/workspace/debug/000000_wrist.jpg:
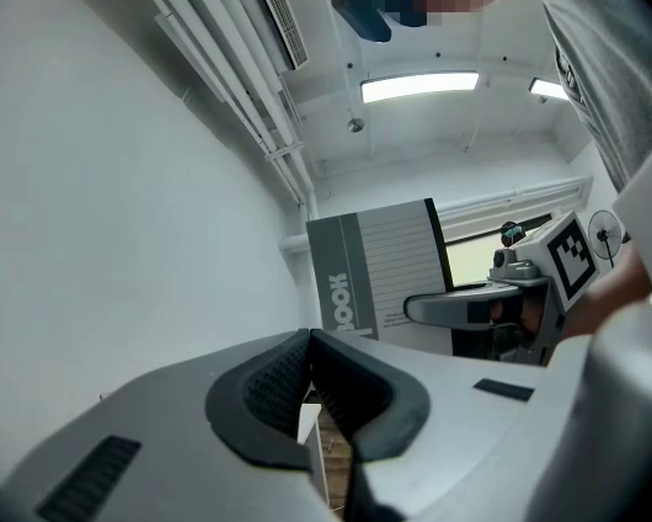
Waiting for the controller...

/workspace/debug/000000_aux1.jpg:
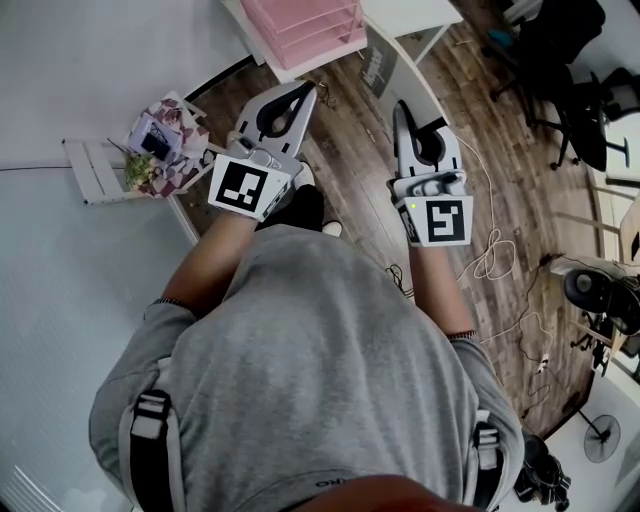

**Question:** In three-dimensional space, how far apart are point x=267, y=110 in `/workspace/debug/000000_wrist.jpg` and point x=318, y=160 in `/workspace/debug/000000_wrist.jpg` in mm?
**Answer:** 1014

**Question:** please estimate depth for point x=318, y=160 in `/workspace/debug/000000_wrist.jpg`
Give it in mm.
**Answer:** 1991

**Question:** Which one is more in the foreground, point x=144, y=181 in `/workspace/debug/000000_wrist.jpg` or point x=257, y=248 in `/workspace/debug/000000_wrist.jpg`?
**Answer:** point x=144, y=181 in `/workspace/debug/000000_wrist.jpg`

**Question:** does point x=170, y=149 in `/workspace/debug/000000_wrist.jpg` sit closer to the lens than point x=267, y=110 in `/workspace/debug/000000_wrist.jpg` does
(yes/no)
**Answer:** Yes

